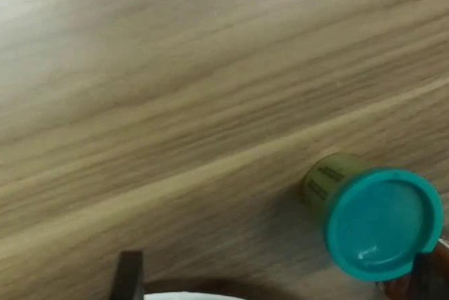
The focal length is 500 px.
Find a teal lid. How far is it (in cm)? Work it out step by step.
Pixel: (383, 223)
Edge pixels: (324, 225), (442, 225)
Size in pixels = 442 - 324 = 118 px
Physical size ~ 5.2 cm
Depth = focal length * physical size / size in pixels = 500 * 5.2 / 118 = 22.0 cm
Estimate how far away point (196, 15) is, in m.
0.231
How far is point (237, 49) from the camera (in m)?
0.237
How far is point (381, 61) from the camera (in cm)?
24.4
